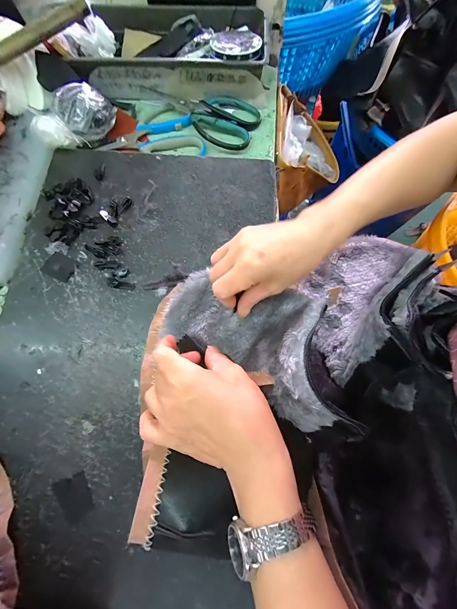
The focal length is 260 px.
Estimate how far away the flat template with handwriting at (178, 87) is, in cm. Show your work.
Opposite edges: (89, 78), (265, 90)
Actual size across the line of sight ≈ 27.5 cm
Size in pixels = sqrt((265 - 89)^2 + (90 - 78)^2) = 176 px
Distance = focal length * actual size / size in pixels = 260 * 27.5 / 176 = 40.6 cm
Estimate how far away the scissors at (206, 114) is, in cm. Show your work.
Opposite edges: (140, 87), (259, 111)
Actual size across the line of sight ≈ 18.7 cm
Size in pixels = sqrt((259 - 140)^2 + (111 - 87)^2) = 121 px
Distance = focal length * actual size / size in pixels = 260 * 18.7 / 121 = 40.2 cm
